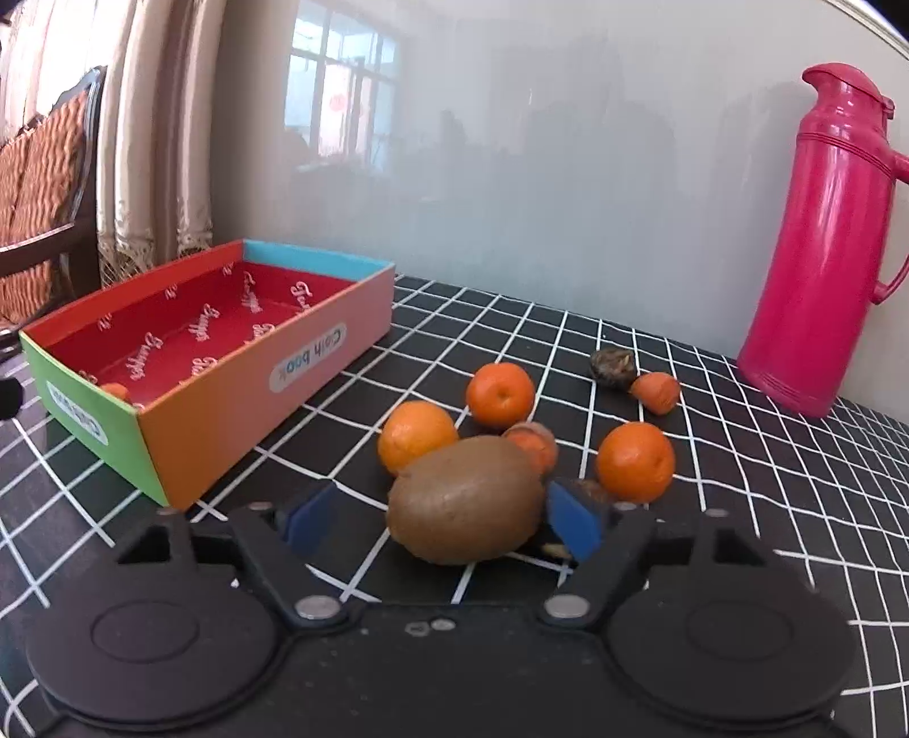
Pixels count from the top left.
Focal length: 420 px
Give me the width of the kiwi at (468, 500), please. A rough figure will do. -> 6 cm
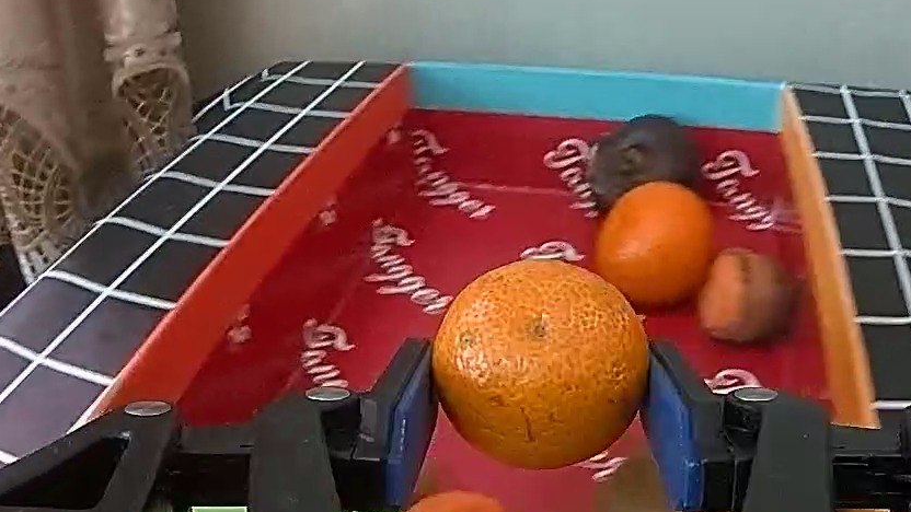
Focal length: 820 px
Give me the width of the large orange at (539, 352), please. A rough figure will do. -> 3 cm
